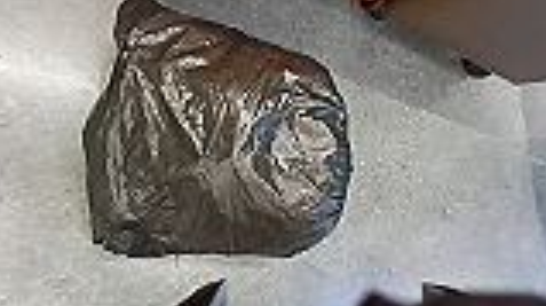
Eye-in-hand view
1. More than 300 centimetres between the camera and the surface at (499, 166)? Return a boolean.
false
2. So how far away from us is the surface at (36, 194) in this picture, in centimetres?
38.4 centimetres
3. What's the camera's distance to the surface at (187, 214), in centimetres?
35.7 centimetres
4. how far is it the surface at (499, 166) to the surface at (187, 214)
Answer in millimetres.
1145 millimetres
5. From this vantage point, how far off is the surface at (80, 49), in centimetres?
42.6 centimetres
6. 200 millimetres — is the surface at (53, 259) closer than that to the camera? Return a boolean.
false
